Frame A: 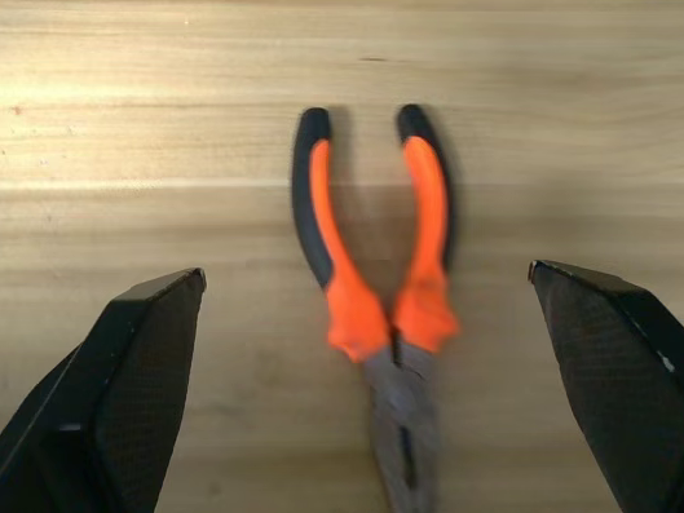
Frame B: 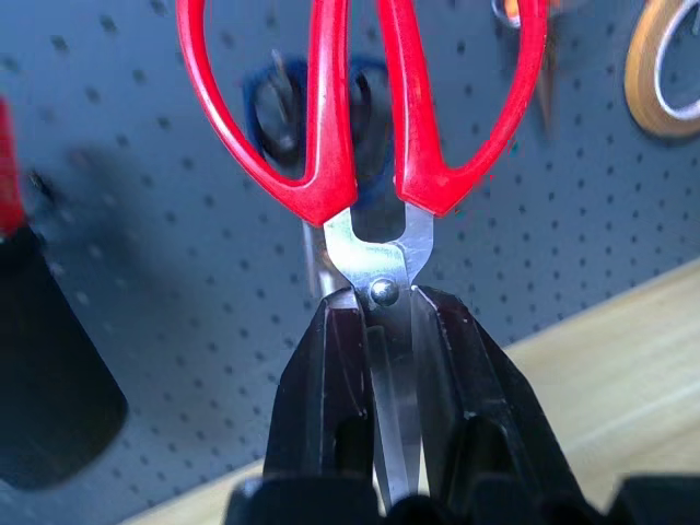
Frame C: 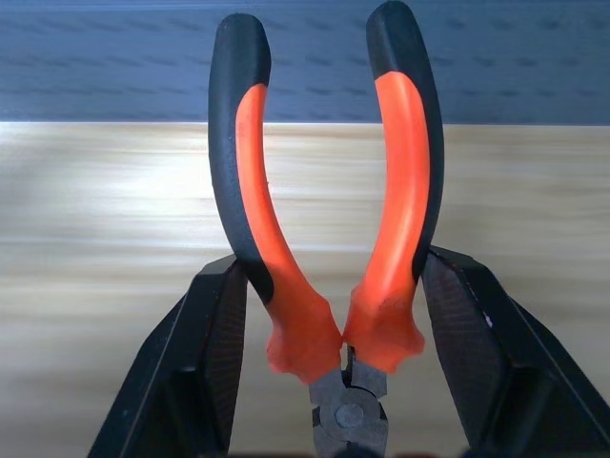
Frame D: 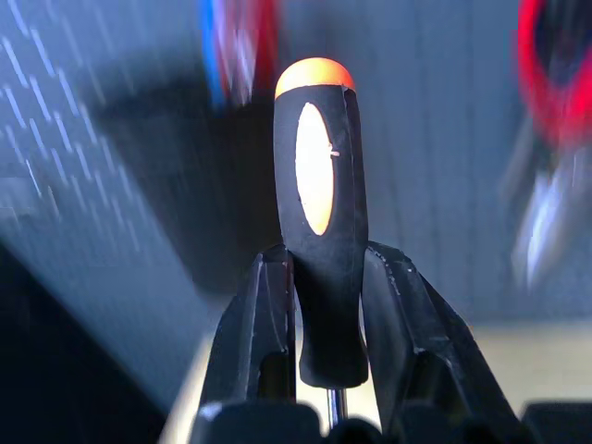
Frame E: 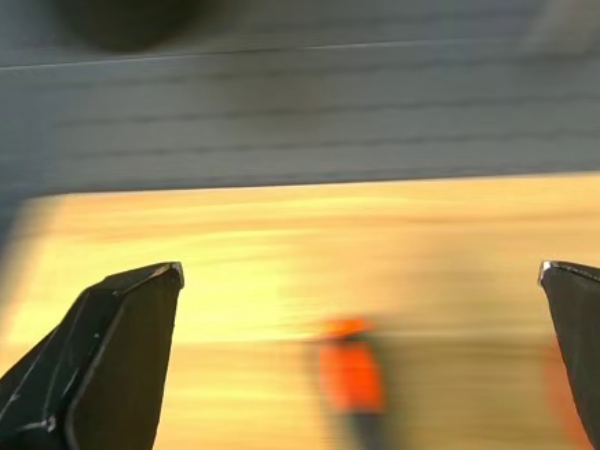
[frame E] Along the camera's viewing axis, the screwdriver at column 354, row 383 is 0.25 m out.
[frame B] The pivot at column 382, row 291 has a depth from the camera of 0.10 m.
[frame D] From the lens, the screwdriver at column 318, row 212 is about 0.09 m away.
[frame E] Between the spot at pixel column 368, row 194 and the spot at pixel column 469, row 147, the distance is 0.06 m.
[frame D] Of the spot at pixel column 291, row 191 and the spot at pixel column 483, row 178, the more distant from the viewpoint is the spot at pixel column 483, row 178.
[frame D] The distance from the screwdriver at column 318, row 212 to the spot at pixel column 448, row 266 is 0.21 m.
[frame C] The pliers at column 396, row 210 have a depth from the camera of 0.09 m.
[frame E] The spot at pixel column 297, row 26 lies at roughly 0.24 m from the camera.
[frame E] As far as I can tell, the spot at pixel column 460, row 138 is 0.29 m from the camera.
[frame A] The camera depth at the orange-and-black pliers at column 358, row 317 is 0.18 m.
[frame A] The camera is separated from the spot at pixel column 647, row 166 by 0.23 m.
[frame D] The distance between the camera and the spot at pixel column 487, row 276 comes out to 0.27 m.
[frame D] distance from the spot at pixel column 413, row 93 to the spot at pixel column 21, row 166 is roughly 0.31 m
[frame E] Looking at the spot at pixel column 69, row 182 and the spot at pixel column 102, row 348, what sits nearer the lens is the spot at pixel column 102, row 348.
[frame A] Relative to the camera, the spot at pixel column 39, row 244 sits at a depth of 0.19 m.
